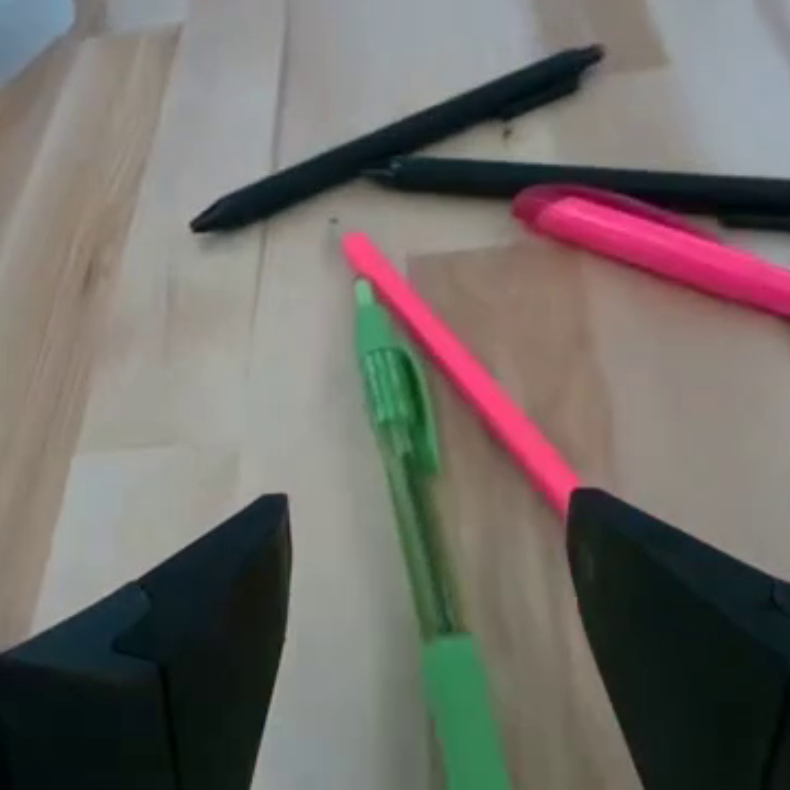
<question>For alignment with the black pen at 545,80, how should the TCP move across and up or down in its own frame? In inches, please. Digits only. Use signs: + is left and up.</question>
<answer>-1.8, 3.0</answer>
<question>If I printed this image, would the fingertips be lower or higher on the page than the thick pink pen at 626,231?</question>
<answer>Lower.</answer>
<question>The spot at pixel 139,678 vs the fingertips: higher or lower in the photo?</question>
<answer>Lower.</answer>
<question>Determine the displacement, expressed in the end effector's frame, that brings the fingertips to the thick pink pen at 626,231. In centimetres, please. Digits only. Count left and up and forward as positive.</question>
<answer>-5.6, 3.4, 9.2</answer>
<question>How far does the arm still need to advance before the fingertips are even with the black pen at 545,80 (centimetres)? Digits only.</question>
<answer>15.3</answer>
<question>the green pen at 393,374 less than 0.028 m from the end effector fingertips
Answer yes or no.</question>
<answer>No.</answer>
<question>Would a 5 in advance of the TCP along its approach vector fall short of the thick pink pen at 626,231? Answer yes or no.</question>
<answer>No.</answer>
